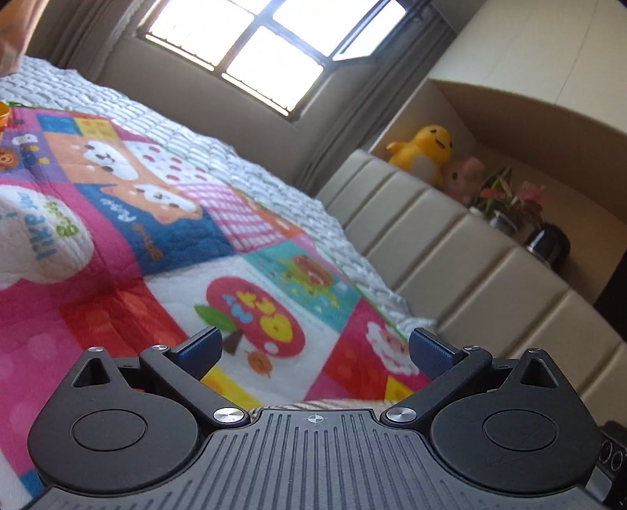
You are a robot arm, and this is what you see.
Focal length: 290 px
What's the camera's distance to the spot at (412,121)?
Somewhere near 128 cm.
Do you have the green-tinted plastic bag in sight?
Nope
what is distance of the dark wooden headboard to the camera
I can't tell, because I don't see any dark wooden headboard.
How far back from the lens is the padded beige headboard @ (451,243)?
73 cm from the camera.
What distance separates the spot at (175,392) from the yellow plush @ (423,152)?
I'd say 136 cm.
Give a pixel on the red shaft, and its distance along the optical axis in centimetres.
I can't find the red shaft in this picture.
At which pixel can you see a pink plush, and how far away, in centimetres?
(463,176), 127 cm
